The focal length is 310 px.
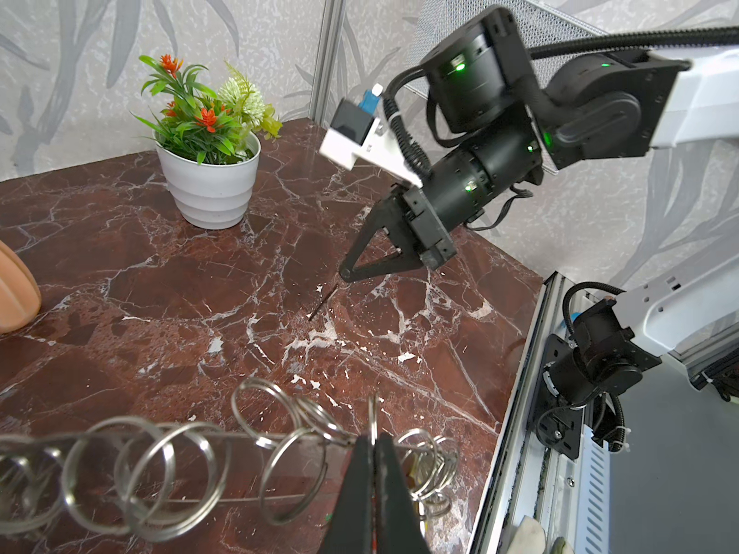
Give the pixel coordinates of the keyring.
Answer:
[148, 460]

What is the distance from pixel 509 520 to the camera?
0.34 metres

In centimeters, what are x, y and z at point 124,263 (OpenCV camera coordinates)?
(-31.0, -1.6, 39.9)

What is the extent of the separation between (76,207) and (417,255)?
0.47m

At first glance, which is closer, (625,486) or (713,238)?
(625,486)

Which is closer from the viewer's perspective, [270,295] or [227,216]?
[270,295]

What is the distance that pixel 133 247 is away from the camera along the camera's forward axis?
1.374 ft

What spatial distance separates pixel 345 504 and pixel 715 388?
89.3 cm

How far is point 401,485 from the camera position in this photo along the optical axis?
0.07 meters

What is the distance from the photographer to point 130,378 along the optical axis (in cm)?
31.9

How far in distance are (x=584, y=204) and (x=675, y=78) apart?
19.15 inches

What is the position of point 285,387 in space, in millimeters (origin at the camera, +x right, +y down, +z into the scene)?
(-97, 118, 360)

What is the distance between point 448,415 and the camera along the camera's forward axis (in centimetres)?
40.0

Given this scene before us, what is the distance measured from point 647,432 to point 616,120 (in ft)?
1.64

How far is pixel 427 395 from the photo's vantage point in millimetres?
408

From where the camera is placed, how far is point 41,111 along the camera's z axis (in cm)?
44.1

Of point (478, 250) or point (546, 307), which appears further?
point (478, 250)

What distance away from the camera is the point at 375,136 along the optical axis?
25.6 centimetres
